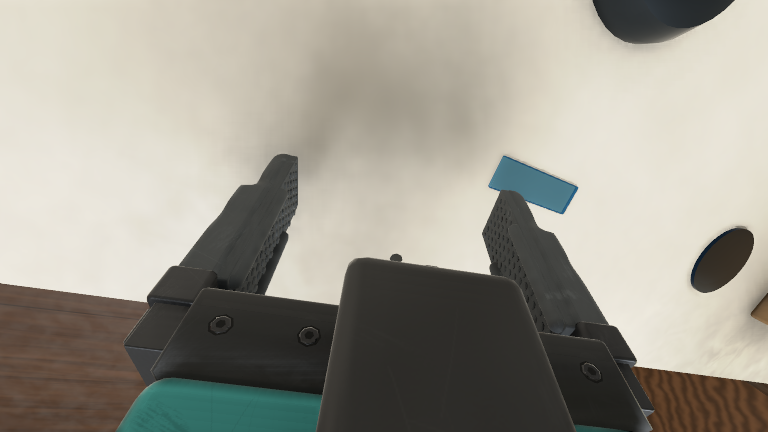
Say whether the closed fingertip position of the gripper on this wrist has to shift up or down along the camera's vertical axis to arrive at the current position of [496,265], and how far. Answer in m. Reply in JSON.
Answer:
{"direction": "down", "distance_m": 0.031}

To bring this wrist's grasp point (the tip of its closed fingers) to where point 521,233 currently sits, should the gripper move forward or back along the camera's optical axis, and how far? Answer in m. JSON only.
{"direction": "back", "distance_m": 0.032}

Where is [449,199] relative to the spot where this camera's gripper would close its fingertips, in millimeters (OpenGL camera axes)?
(36, 1, -48)

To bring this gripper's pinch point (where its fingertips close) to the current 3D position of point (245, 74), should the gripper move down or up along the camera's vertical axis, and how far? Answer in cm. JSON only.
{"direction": "up", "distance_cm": 5.7}

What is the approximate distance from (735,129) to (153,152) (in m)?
0.40

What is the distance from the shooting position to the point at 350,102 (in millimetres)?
168

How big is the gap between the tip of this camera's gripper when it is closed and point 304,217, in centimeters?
5.9

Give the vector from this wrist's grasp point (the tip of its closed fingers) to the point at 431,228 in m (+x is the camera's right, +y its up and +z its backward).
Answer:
(0.025, -0.017, -0.053)

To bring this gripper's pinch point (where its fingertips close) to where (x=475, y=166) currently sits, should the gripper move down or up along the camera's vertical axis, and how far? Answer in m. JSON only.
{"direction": "up", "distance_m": 0.022}

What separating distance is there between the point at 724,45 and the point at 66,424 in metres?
1.62

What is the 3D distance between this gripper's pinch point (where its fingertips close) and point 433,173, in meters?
0.05

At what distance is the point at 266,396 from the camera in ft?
0.18

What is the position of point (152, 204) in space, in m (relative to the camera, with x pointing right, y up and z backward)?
(-0.115, 0.006, -0.161)

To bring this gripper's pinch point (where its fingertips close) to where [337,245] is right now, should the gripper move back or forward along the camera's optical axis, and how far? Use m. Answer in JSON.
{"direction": "forward", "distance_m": 0.040}

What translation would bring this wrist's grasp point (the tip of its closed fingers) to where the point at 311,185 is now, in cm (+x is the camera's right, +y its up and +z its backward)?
(-4.6, 0.8, -2.1)

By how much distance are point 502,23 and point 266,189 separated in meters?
0.15

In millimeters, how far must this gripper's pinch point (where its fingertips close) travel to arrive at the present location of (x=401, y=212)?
43

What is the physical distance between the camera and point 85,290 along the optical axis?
0.553ft

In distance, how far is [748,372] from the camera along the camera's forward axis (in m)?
0.43

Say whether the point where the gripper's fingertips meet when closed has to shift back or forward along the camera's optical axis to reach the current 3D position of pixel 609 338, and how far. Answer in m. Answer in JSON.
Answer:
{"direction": "back", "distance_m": 0.069}
